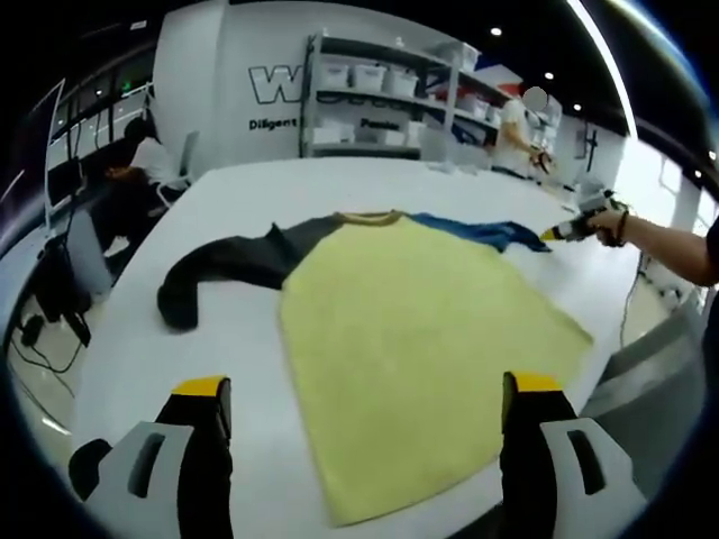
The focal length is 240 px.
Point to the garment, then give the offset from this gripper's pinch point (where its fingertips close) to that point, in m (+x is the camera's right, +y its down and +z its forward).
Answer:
(410, 337), offset (0.048, 0.017, 0.101)

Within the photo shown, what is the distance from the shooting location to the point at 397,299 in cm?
26.9

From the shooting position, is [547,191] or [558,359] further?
[547,191]

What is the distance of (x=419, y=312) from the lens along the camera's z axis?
0.254 metres

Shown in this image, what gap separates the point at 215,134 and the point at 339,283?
261.0 cm

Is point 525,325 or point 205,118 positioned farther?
point 205,118

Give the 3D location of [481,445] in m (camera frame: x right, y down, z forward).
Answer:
(0.092, 0.138, 0.132)

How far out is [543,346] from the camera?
215mm

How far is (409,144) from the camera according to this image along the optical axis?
88.80 inches

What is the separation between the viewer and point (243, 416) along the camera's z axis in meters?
0.143

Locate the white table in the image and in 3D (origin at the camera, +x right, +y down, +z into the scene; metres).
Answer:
[236, 191], at (-0.354, -0.215, 0.569)

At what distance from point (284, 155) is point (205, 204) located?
2198 mm

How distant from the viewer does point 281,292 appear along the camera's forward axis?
0.266 meters

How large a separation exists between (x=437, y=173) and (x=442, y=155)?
0.977 metres

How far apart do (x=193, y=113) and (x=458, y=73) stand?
2.880 metres

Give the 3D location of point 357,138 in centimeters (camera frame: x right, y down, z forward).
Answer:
(-7.7, -155.1, 254.2)

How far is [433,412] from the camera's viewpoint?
160mm

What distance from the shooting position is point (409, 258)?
1.124 ft

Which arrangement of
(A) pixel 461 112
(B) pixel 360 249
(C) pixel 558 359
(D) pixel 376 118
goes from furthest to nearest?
(D) pixel 376 118, (A) pixel 461 112, (B) pixel 360 249, (C) pixel 558 359
